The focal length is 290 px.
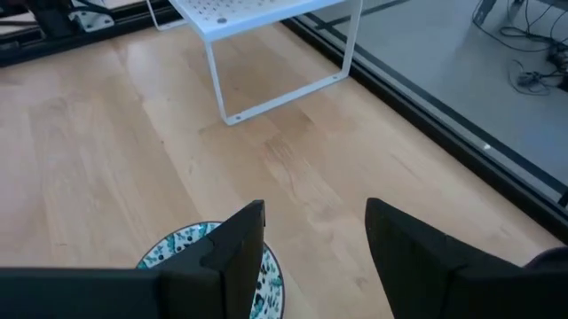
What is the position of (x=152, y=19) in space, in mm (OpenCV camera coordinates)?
(-256, -274, 552)

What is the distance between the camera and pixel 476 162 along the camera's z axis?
34.0 cm

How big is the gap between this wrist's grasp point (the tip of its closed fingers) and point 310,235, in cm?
19.8

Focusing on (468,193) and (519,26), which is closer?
(468,193)

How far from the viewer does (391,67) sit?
1.891m

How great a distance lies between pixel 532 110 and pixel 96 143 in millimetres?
2119

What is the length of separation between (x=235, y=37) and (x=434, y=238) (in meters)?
0.542

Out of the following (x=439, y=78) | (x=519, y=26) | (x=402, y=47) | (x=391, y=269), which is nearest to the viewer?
(x=391, y=269)

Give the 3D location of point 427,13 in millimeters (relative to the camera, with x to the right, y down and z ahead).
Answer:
(1173, -1225, 2357)

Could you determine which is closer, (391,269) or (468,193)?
(391,269)

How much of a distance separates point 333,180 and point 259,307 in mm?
162

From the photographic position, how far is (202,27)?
289 mm

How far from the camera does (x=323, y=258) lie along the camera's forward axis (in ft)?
0.933

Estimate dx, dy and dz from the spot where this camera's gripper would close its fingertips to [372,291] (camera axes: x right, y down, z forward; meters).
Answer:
(0.070, 0.102, 0.156)

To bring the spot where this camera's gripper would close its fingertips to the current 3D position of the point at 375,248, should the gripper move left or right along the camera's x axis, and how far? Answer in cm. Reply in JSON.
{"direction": "right", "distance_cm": 2.0}

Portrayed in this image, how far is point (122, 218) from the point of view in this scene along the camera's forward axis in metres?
0.309

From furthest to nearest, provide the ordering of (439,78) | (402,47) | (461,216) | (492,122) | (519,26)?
(519,26) > (402,47) > (439,78) > (492,122) > (461,216)

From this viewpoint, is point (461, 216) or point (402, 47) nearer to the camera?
point (461, 216)

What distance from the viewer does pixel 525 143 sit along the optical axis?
1.484 metres

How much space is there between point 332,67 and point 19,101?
481 mm

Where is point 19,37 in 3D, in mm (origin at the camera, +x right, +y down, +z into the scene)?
(-453, -212, 487)

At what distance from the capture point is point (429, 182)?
1.110ft

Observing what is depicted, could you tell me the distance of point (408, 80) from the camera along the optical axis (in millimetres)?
1812

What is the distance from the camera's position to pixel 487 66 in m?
1.901

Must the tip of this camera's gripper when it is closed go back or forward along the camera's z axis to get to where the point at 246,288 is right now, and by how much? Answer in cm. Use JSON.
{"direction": "back", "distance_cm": 3.1}

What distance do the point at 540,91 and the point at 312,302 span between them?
2.204 m

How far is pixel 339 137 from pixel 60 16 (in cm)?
50.2
